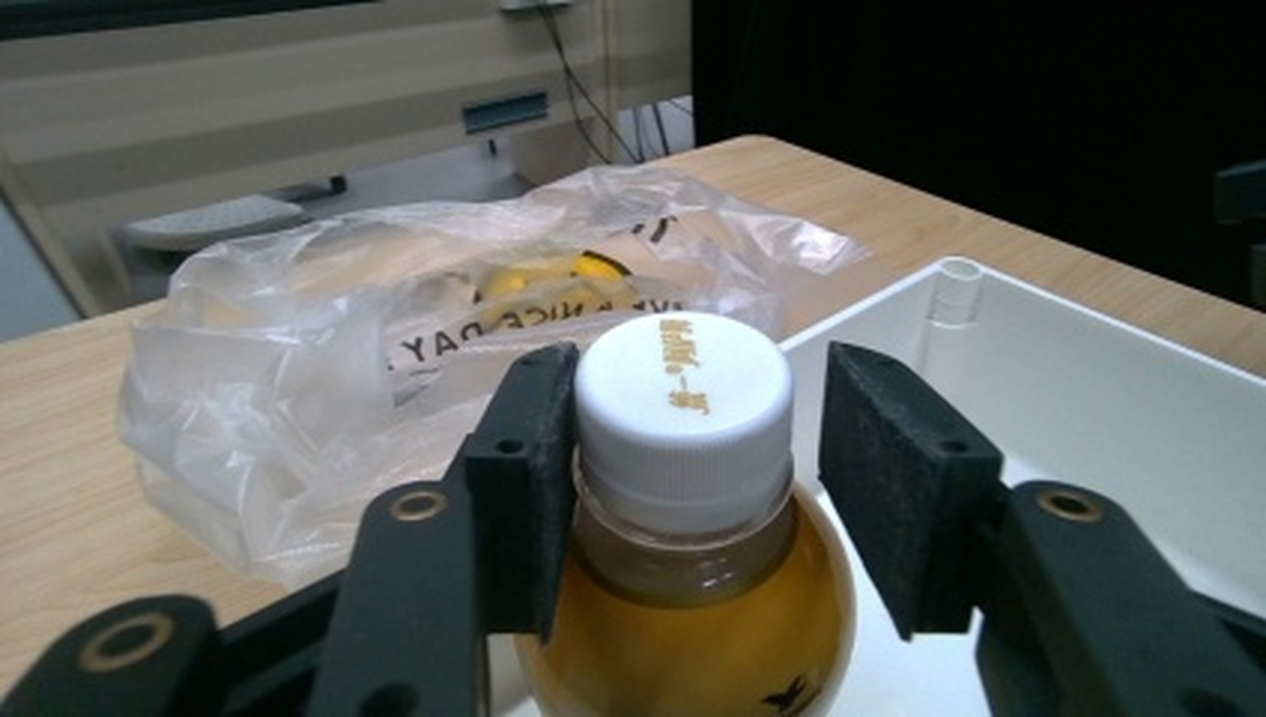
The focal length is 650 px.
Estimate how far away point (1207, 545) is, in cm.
24.4
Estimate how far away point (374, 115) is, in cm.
134.0
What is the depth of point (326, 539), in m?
0.174
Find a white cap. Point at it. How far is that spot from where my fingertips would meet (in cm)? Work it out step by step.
Where the fingertips would meet: pixel (688, 401), depth ≈ 11.4 cm
White cap: pixel (682, 374), depth ≈ 9.0 cm
Forward = object depth - fingertip depth = 9.0 - 11.4 = -2.4 cm
Right of the fingertips ≈ -0.3 cm
Down from the fingertips ≈ -0.5 cm
Straight-line distance = √(forward² + right² + down²) = √((-2.4)² + (-0.3)² + (-0.5)²) = 2.5 cm
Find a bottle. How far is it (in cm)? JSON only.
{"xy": [706, 598], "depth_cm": 8.8}
